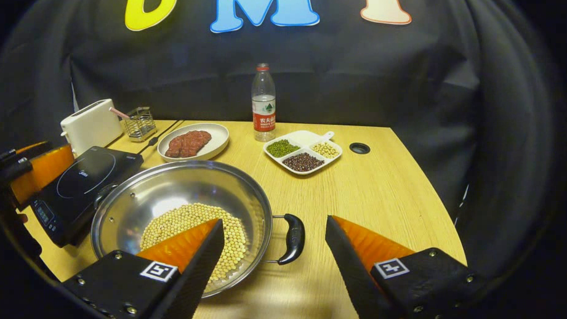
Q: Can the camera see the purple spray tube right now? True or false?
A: false
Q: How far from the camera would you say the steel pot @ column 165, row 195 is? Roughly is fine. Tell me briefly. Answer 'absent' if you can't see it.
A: Roughly 30 cm.
